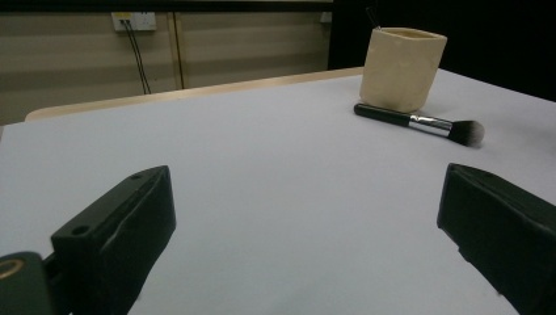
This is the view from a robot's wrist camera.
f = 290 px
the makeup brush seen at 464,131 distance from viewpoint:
35.3 centimeters
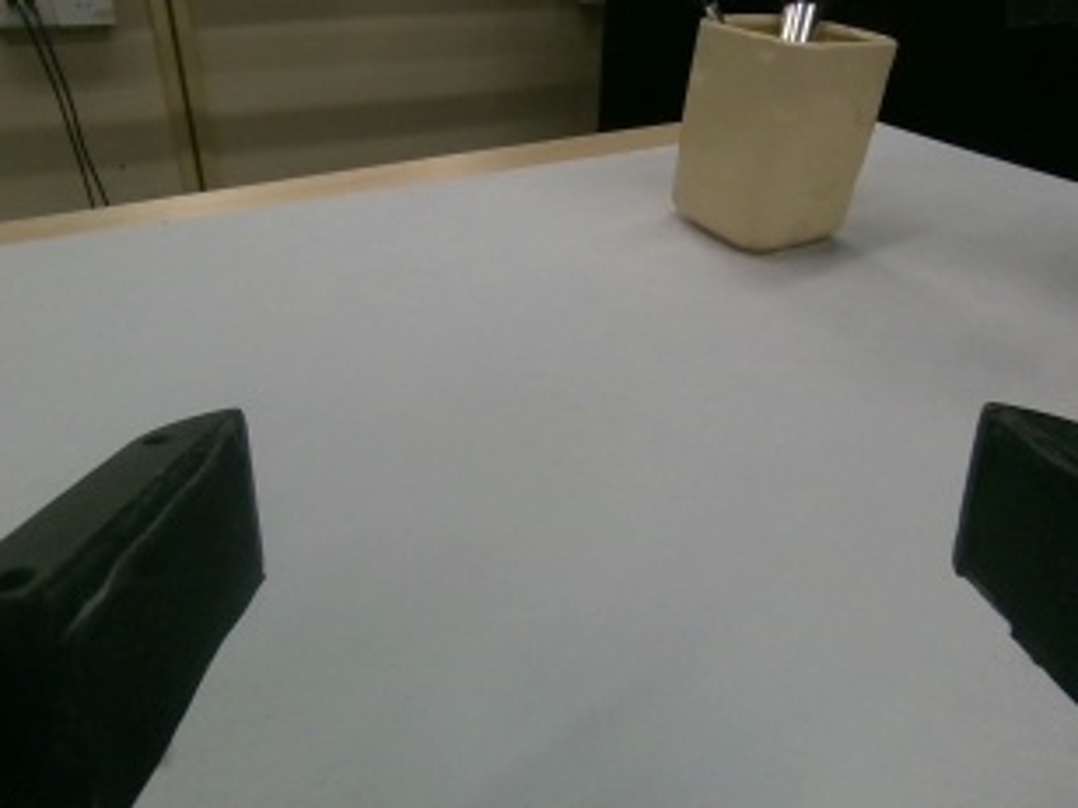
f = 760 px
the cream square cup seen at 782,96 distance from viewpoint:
36.8 centimeters
